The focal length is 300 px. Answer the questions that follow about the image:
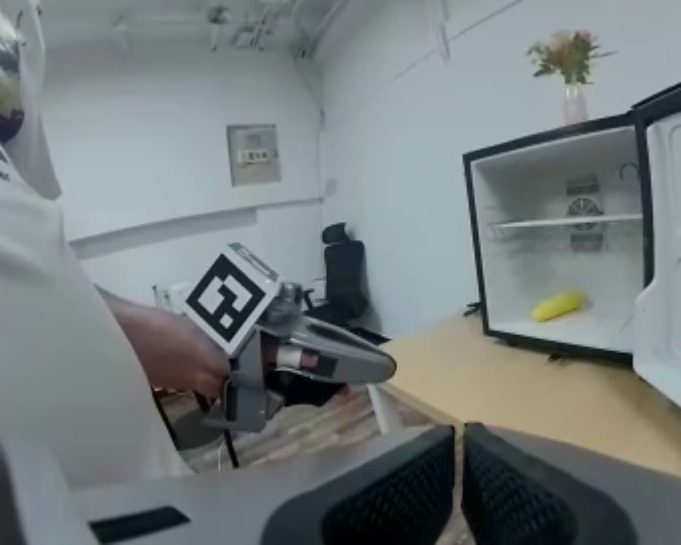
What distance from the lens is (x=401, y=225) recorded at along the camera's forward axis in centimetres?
211.8

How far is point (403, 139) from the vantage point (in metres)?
1.917

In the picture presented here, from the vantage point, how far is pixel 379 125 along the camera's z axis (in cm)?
214.1

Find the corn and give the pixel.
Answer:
[561, 307]

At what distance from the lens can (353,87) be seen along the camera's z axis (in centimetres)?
238.3

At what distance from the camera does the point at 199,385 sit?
0.288 metres

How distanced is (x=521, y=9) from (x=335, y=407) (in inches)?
96.79

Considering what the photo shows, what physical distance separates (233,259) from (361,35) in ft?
8.840

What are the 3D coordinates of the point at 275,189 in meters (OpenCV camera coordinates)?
(-0.619, -0.756, 2.900)

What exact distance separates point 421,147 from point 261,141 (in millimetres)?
1664

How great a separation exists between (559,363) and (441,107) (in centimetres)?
158.2

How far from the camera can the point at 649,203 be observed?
0.856 feet

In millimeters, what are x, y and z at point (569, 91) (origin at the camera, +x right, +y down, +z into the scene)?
(464, -420, 472)

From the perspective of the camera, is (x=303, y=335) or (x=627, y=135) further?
(x=627, y=135)

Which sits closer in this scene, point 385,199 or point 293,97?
point 385,199

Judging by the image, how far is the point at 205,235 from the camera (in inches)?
105.30

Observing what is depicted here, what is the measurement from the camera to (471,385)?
0.538 meters

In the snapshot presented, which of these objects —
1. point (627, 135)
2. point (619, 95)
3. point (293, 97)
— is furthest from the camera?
point (293, 97)
